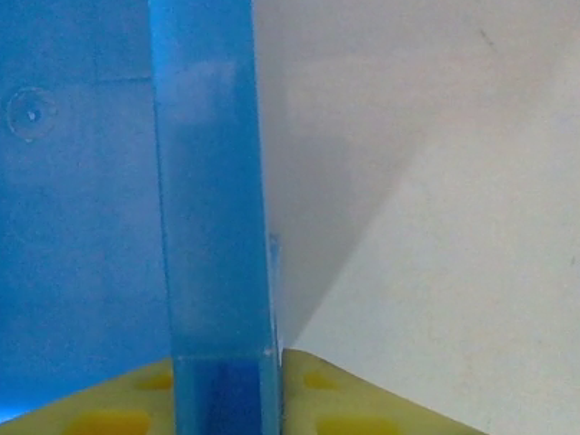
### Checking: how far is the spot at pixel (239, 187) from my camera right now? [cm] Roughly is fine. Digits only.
6

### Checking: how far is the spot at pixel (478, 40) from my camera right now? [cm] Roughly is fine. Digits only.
17

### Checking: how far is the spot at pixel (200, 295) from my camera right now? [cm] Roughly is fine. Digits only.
6

